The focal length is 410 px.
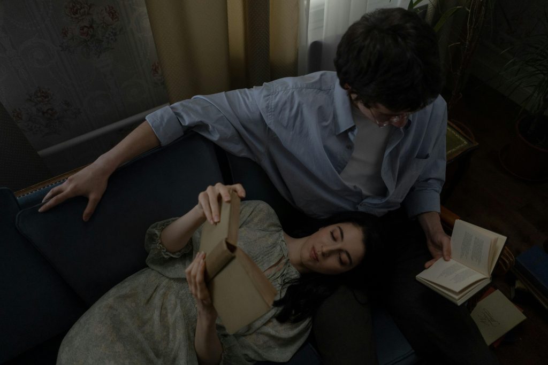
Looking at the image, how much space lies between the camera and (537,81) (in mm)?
2324

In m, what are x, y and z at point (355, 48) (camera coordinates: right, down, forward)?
(0.21, -0.34, 1.02)

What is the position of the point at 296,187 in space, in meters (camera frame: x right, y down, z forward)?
(0.07, 0.02, 1.37)

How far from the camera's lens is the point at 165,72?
150 cm

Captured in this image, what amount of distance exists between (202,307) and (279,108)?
63cm

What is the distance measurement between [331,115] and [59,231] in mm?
854

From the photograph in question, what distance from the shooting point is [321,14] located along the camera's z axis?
5.90 feet

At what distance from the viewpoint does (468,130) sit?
2002 millimetres

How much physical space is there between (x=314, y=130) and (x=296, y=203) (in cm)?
30

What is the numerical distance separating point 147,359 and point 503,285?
1575 mm

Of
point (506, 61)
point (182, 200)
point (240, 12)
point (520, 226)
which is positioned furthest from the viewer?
point (506, 61)

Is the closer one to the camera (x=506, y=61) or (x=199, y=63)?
(x=199, y=63)

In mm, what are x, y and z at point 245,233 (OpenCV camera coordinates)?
(-92, 165, 1306)

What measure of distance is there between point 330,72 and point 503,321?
1.23 meters

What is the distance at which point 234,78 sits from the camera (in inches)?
70.2

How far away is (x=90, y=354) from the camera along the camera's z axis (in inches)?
40.7

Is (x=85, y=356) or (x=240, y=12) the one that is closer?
(x=85, y=356)

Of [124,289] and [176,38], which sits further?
[176,38]

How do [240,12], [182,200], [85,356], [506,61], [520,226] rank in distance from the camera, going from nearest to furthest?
[85,356] → [182,200] → [240,12] → [520,226] → [506,61]

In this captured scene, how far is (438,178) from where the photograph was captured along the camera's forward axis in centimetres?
146

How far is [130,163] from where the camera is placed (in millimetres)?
1182

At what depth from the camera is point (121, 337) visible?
3.54ft

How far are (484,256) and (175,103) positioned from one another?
101 centimetres
